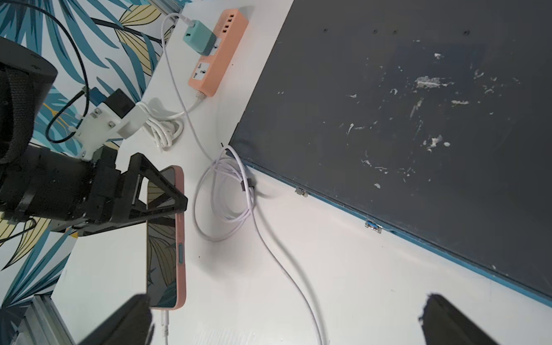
distance from camera to pixel column 95, row 181 (mm) = 260
the teal charger at column 198, row 37 camera distance (mm) = 484
the pink power strip at column 220, row 49 distance from viewpoint (mm) = 501
camera depth of pixel column 535, row 118 (mm) = 206
pixel column 21, row 238 rearward offset from pixel column 146, row 325 (mm) = 533
depth difference (pixel column 351, row 315 farther than pixel column 536, row 108) (mm) = 80
range to pixel column 133, row 10 (mm) = 697
